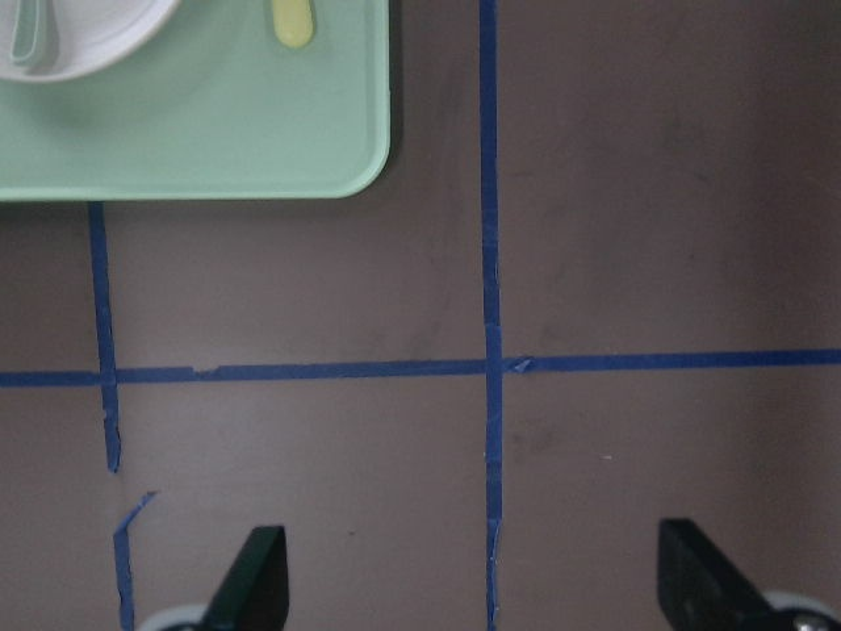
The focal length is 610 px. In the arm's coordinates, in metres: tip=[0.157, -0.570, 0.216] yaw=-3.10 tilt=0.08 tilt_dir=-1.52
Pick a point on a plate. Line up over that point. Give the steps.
Plate: at (95, 33)
Where the gripper would land: (446, 401)
Offset right in the picture ≈ -0.205 m
Offset up in the picture ≈ 0.228 m
Picture right, in the arm's axes = (cos(yaw), sin(yaw)) = (cos(-3.10), sin(-3.10)) = (-0.999, -0.042)
Picture up, in the arm's axes = (-sin(yaw), cos(yaw)) = (0.042, -0.999)
Move = offset right × picture right + offset up × picture up = -0.205 × (-0.999, -0.042) + 0.228 × (0.042, -0.999) = (0.214, -0.219) m
New position = tip + move = (0.157, -0.570) + (0.214, -0.219) = (0.371, -0.789) m
Length of the move = √(0.214² + (-0.219)²) = 0.306 m
Lined up before the move (within 0.02 m)? 0.306 ≥ 0.02, so no
